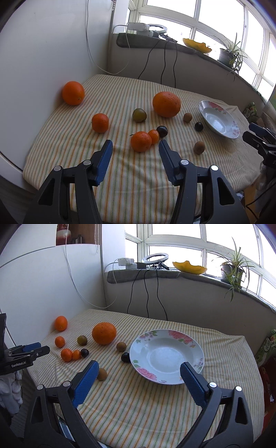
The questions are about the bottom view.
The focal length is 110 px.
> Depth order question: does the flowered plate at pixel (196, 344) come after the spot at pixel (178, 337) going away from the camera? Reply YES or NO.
NO
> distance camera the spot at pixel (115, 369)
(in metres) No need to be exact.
0.23
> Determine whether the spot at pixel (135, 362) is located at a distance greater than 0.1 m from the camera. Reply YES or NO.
YES
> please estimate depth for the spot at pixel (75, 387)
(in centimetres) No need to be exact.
6
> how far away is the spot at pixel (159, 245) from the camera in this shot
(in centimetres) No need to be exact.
89
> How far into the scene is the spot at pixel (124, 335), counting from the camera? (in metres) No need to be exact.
0.34
